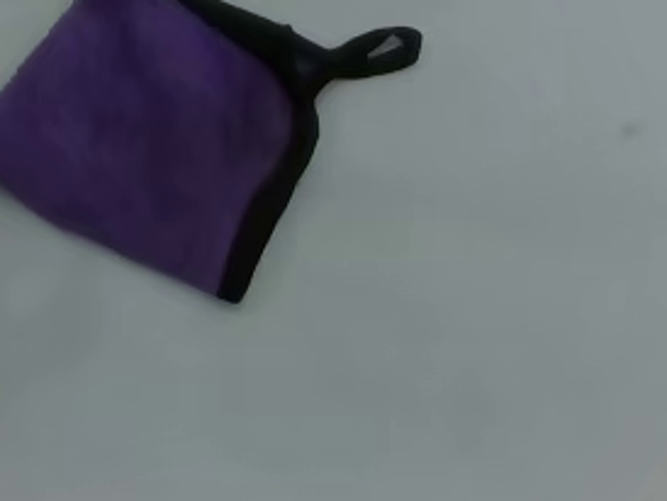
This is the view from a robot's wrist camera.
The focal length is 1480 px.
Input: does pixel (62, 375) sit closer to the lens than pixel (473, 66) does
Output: yes
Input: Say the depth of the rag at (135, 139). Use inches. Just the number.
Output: 21.4
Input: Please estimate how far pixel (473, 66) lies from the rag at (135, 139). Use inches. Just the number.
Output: 5.5
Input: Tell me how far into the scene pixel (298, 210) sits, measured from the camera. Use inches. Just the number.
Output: 21.5
